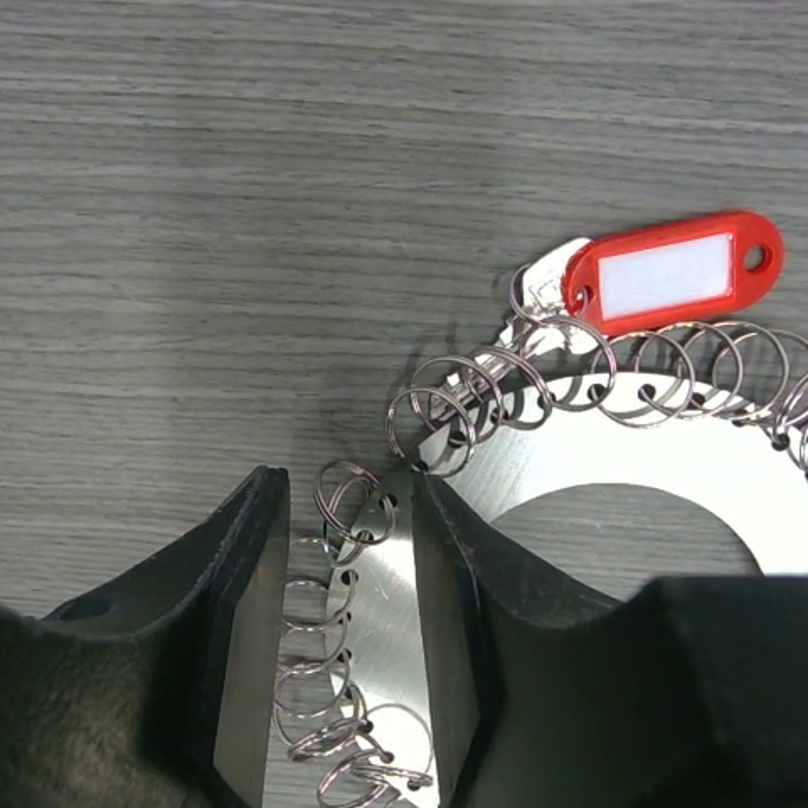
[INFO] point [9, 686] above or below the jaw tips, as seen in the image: below
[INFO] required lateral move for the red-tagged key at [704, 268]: right
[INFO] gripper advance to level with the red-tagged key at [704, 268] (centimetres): 4
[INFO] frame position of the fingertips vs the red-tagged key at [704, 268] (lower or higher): lower
